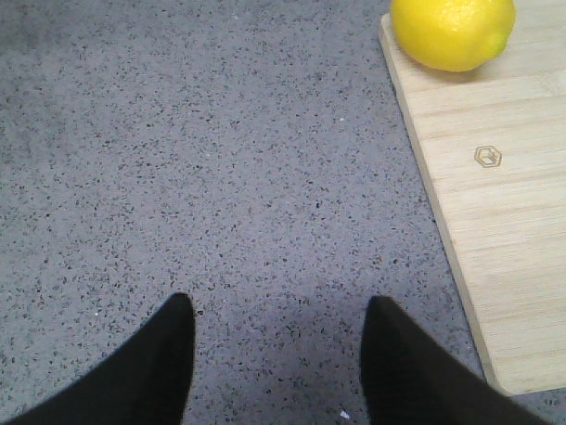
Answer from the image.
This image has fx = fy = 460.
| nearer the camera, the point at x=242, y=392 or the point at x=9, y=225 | The point at x=242, y=392. |
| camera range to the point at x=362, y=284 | 28.9 cm. |
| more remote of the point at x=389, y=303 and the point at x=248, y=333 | The point at x=248, y=333. |
